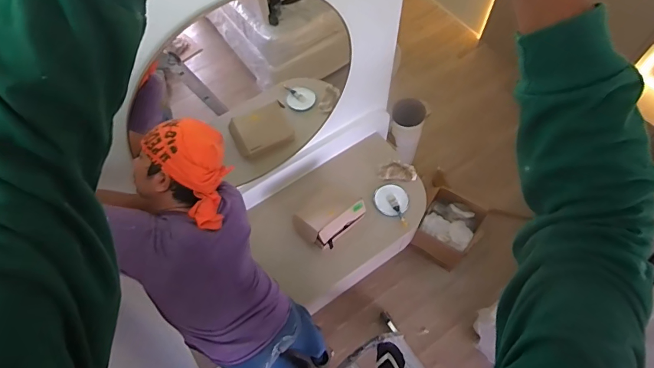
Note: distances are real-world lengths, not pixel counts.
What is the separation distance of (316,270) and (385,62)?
96.4 centimetres

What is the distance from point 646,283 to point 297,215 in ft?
5.196

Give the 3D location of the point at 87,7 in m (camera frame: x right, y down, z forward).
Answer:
(-0.149, -0.110, 0.251)

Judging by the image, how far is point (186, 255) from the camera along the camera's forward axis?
3.327ft

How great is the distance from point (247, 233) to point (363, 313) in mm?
1533

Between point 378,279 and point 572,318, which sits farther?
point 378,279

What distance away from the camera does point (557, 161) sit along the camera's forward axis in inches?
12.84

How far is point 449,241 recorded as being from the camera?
2.709 metres

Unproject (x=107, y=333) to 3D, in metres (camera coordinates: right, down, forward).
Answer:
(-0.172, 0.117, 0.315)

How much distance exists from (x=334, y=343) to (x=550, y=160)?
7.883ft

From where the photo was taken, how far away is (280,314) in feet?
4.474

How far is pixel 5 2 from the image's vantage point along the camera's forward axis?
24.1cm

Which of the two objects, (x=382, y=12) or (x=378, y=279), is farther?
(x=378, y=279)

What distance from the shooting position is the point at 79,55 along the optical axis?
262mm

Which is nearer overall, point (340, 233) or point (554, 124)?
point (554, 124)

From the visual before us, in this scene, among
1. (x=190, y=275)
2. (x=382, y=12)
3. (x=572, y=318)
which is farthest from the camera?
(x=382, y=12)

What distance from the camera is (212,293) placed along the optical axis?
115.0 cm

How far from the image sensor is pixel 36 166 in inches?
10.33

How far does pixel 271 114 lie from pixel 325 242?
695mm

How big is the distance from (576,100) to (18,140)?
1.264 feet

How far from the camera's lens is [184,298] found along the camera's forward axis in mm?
1081

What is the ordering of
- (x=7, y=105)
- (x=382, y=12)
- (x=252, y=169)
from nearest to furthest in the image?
(x=7, y=105), (x=382, y=12), (x=252, y=169)

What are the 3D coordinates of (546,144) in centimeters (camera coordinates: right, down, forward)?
(18.0, -3.3, 33.0)
